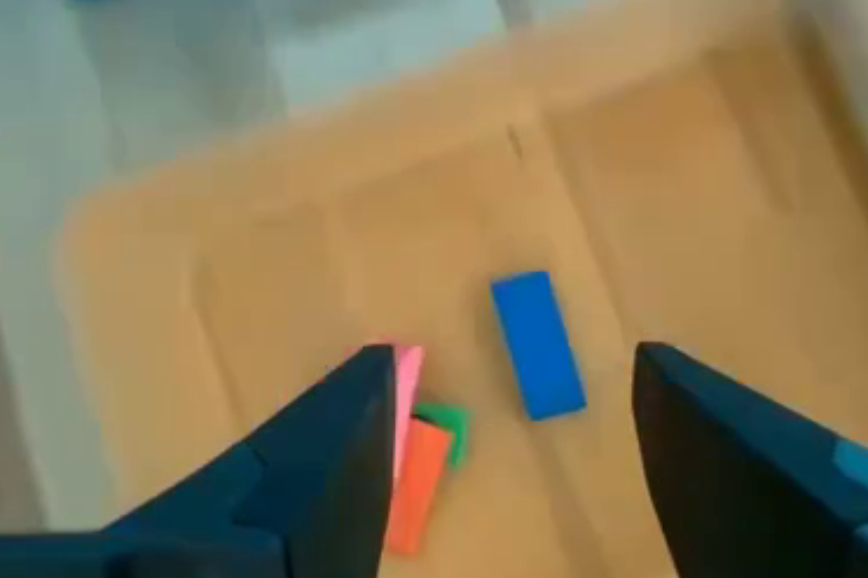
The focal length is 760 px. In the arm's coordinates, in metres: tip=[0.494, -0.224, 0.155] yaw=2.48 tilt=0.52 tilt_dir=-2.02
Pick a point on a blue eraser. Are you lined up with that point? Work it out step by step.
Blue eraser: pixel (536, 342)
Where the gripper would land: (538, 364)
Gap right in the image ≈ -0.001 m
Gap up in the image ≈ 0.007 m
Image right, in the arm's axes = (cos(yaw), sin(yaw)) = (cos(2.48), sin(2.48)) = (-0.789, 0.614)
Image up, in the arm's axes = (-sin(yaw), cos(yaw)) = (-0.614, -0.789)
Move = gap right × image right + gap up × image up = -0.001 × (-0.789, 0.614) + 0.007 × (-0.614, -0.789) = (-0.004, -0.006) m
Goal = tip + move = (0.494, -0.224) + (-0.004, -0.006) = (0.490, -0.230) m
Distance to move = √((-0.004)² + (-0.006)²) = 0.007 m
Lined up (within 0.02 m)? 0.007 < 0.02, so yes
